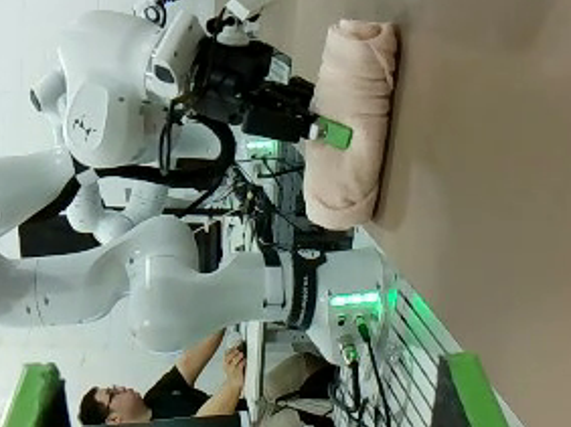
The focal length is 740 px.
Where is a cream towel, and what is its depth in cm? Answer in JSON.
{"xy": [353, 120], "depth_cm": 73.8}
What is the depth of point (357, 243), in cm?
119.1
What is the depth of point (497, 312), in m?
0.493
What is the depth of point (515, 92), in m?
0.482
